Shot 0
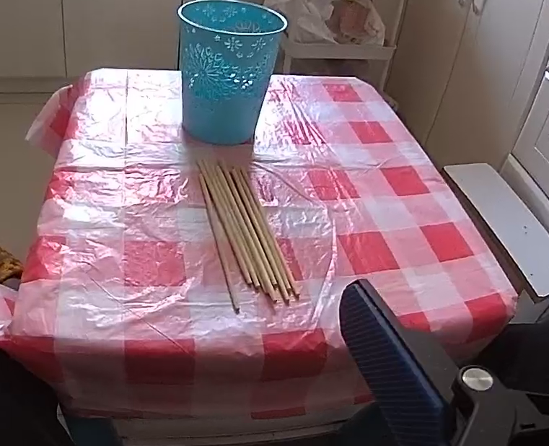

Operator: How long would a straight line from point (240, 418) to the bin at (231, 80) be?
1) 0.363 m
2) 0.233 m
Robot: 1
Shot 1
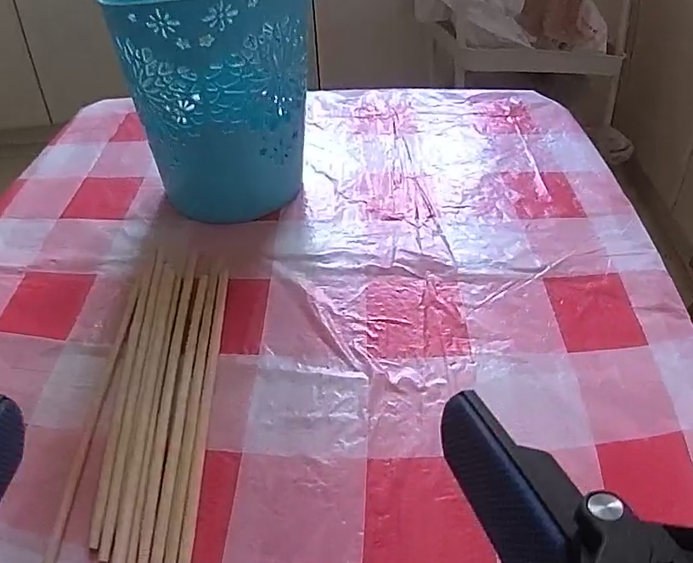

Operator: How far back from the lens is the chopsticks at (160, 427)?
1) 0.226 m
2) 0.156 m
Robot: 1
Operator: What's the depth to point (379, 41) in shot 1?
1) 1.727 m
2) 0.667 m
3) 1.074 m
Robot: 3
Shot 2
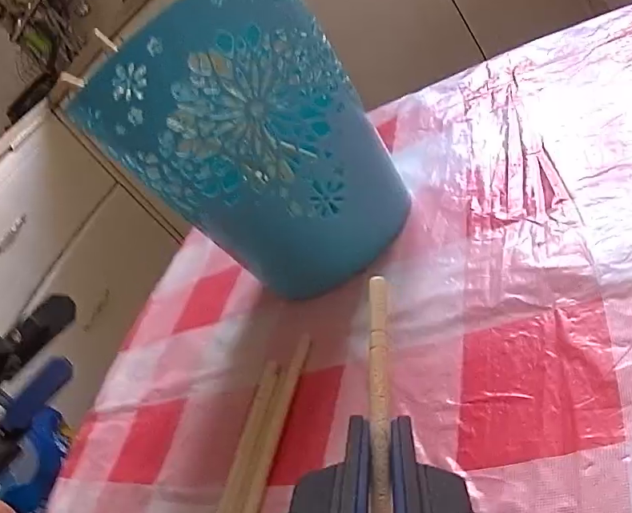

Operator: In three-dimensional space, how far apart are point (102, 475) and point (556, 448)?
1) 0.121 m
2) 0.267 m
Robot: 2
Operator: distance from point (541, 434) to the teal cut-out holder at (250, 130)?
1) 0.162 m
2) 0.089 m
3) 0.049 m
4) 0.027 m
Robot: 1
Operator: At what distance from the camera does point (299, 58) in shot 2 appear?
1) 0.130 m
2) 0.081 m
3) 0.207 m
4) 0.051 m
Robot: 3
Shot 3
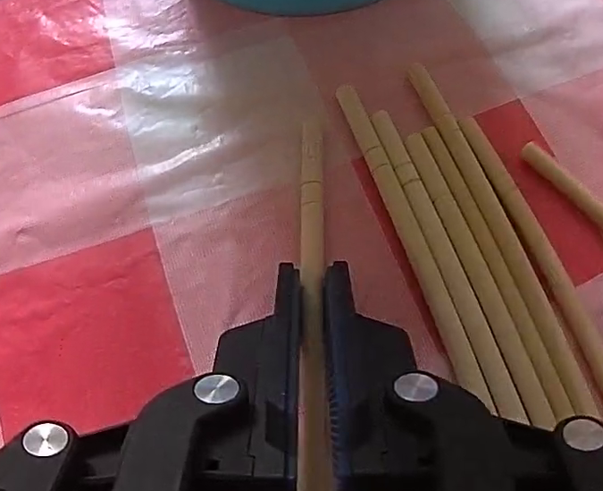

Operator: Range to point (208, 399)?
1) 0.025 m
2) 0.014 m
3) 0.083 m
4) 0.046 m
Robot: 3
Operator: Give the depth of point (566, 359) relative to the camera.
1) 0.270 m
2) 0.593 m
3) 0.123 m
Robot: 3
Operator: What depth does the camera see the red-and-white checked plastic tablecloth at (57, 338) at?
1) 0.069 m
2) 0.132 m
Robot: 2
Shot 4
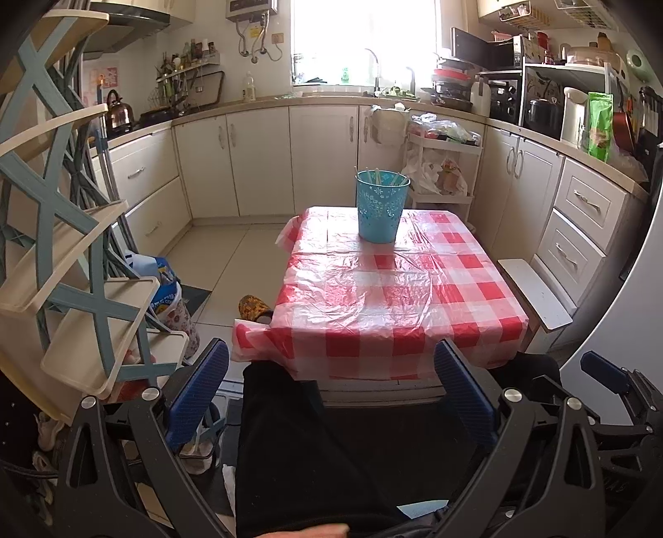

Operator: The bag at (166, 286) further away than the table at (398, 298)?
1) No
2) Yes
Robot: 2
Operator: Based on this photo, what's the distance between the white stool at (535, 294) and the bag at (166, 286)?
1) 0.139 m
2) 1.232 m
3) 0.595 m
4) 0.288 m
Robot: 2
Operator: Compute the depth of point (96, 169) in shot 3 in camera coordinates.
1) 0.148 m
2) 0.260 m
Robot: 1
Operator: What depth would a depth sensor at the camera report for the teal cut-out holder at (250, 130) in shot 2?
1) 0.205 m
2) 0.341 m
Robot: 1
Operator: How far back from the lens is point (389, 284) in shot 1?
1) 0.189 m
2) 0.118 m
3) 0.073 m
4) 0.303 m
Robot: 4
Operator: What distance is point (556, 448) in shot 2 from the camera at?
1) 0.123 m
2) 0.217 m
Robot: 1
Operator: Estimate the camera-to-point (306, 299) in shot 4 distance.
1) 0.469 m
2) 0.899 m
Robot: 1
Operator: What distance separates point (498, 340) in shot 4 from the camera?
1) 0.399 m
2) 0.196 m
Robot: 1
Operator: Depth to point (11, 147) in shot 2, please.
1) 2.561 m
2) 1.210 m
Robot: 2
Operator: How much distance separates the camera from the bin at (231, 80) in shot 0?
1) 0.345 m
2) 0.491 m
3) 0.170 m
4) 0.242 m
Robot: 2
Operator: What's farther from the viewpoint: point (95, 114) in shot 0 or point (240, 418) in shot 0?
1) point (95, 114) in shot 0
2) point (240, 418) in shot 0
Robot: 1
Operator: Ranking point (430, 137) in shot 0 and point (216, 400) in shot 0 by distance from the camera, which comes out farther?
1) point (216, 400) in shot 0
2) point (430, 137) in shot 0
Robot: 2
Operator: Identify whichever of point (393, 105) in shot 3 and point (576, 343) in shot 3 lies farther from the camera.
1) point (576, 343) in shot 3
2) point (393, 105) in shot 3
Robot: 2
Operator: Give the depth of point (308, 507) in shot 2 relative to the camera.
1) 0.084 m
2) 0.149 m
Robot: 1
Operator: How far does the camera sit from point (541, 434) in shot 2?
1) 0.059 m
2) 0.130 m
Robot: 2
